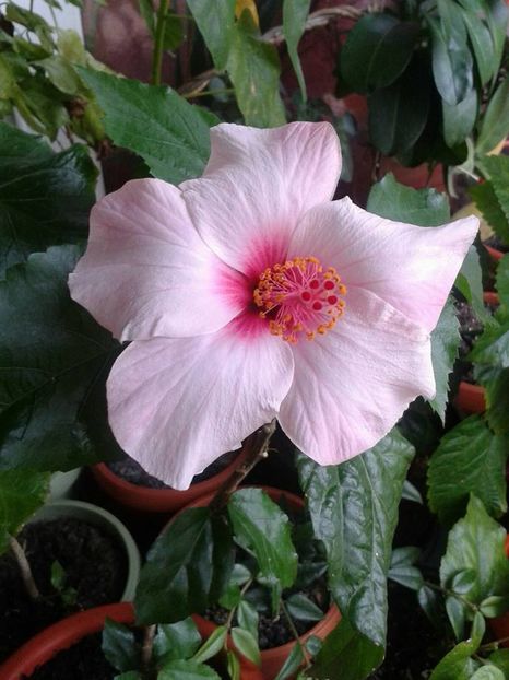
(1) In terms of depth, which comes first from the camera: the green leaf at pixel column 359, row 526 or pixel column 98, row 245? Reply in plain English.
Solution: Of the green leaf at pixel column 359, row 526 and pixel column 98, row 245, the lower depth value goes to pixel column 98, row 245.
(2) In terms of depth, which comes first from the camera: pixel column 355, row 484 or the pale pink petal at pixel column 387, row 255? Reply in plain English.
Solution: Of pixel column 355, row 484 and the pale pink petal at pixel column 387, row 255, the lower depth value goes to the pale pink petal at pixel column 387, row 255.
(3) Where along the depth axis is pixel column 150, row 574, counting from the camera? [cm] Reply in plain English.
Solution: The estimated depth of pixel column 150, row 574 from the camera is 47.7 cm.
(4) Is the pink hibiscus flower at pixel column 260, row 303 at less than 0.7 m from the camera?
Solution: Yes.
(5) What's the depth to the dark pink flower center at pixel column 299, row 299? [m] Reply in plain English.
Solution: From the lens, the dark pink flower center at pixel column 299, row 299 is about 0.369 m away.
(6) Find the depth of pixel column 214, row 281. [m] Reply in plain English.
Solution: Pixel column 214, row 281 has a depth from the camera of 0.367 m.
